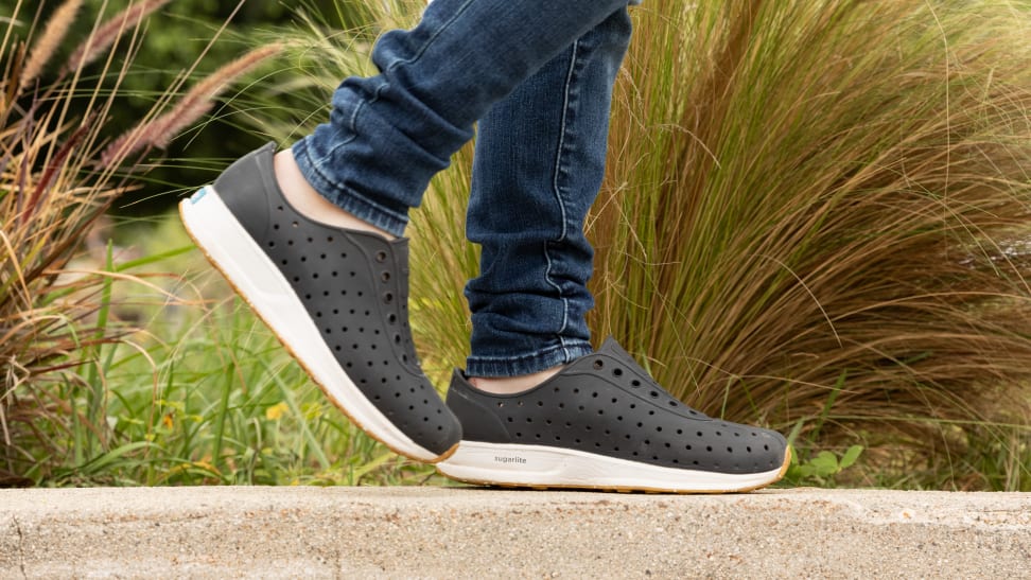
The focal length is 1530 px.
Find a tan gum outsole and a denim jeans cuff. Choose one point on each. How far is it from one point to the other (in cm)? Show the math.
Tan gum outsole: pixel (638, 488), depth: about 120.5 cm
Denim jeans cuff: pixel (526, 361), depth: about 121.4 cm
Gap in the image plane: about 13.3 cm
Depth gap = 121.4 - 120.5 = 0.9 cm
Total distance = sqrt(gap in the image plane^2 + depth gap^2) = sqrt(13.3^2 + 0.9^2) = 13.3 cm
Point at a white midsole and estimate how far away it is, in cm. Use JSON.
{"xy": [583, 470], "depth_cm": 121.2}
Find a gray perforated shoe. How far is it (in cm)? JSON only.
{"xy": [606, 434], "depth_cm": 120.3}
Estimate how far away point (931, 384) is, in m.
1.456
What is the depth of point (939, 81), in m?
1.380
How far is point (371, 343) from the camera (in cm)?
109.8
